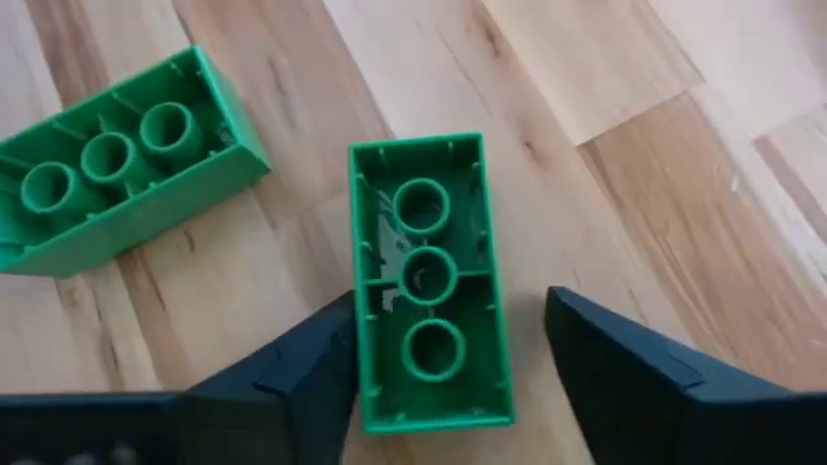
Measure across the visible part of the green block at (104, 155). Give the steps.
True size ≈ 3.6 cm
Edge pixels: (79, 104), (146, 239)
Size in pixels = √((146 − 79)² + (239 − 104)²) = 151 px
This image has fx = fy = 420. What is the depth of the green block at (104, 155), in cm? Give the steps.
Depth = focal length × true size ÷ size in pixels = 420 × 3.6 ÷ 151 = 10.0 cm
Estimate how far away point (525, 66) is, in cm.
12.6
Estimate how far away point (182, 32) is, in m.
0.133
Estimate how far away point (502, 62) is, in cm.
12.6
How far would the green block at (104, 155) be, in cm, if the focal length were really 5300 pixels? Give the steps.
Depth = focal length × true size ÷ size in pixels = 5300 × 3.6 ÷ 151 = 126.4 cm
